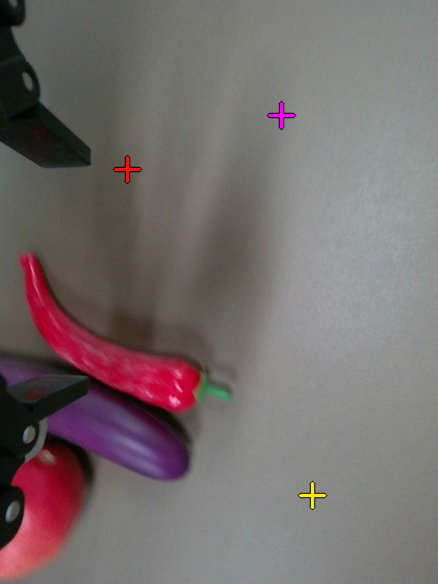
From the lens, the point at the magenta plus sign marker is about 0.207 meters away.
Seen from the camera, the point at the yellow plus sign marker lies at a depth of 0.219 meters.
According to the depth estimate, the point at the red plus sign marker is 0.233 meters from the camera.
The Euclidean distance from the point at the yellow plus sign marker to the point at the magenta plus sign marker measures 0.232 meters.
